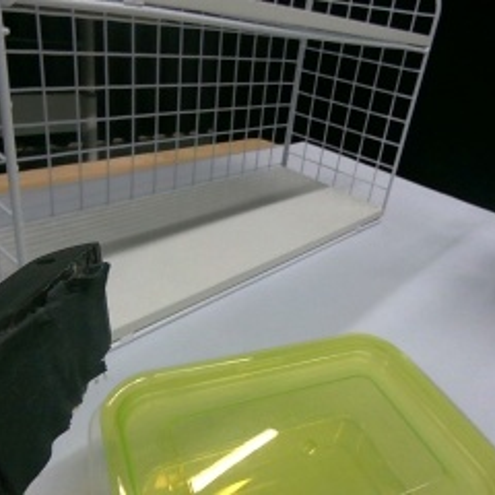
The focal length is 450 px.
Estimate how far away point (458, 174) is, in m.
0.732
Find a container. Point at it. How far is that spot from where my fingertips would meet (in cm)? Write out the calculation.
Where the fingertips would meet: at (318, 277), depth ≈ 11.4 cm
Container: at (306, 427), depth ≈ 24.3 cm
Forward = object depth − fingertip depth = 24.3 − 11.4 = 12.9 cm
Right of the fingertips ≈ 0.4 cm
Down from the fingertips ≈ 9.0 cm
Total distance = √(forward² + right² + down²) = √(12.9² + 0.4² + 9.0²) = 15.7 cm
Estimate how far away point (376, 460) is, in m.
0.230
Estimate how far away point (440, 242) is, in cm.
50.0
